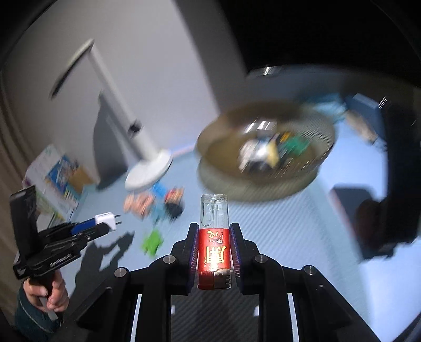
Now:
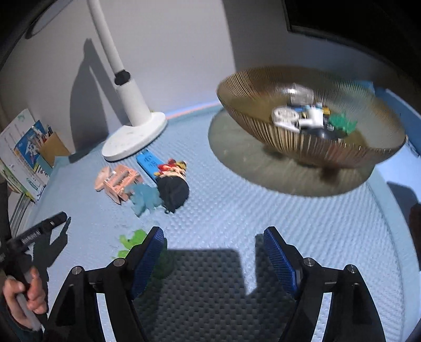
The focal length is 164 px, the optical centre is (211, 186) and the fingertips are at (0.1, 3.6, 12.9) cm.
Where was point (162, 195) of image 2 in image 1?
[167, 210]
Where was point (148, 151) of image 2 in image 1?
[159, 182]
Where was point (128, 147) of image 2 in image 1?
[144, 181]
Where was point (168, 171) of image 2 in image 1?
[171, 195]
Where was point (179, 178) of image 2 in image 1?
[177, 199]
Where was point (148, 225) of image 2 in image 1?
[160, 229]
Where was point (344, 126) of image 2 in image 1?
[297, 146]
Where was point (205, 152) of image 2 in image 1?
[196, 179]
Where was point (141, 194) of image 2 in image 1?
[156, 210]
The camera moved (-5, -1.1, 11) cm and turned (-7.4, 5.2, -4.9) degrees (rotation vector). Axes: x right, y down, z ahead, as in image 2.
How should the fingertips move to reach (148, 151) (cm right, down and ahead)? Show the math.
Same point in image 1: (159, 182)
Lens distortion: small
Corrected for the turn = (159, 182) rotated by (7.4, -5.2, 4.9) degrees = (143, 155)
Shift in x = 143 - 148 = -5 px, too small to triangulate
Depth: about 23.2 cm
Right of the camera: about -9.7 cm
Down from the camera: about -5.3 cm
Offset = (right, down, depth) - fingertips = (-9.7, -5.3, 23.2) - (0.1, 3.6, 12.9) = (-9.8, -8.9, 10.3) cm
If I closed now, would that point be between the fingertips? no
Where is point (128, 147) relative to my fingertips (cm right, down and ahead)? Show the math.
Same point in image 1: (144, 181)
Lens distortion: too large to triangulate
Depth: about 24.9 cm
Right of the camera: about -14.3 cm
Down from the camera: about -6.6 cm
Offset = (right, down, depth) - fingertips = (-14.3, -6.6, 24.9) - (0.1, 3.6, 12.9) = (-14.4, -10.2, 12.0) cm
If I closed now, would that point be between the fingertips? no
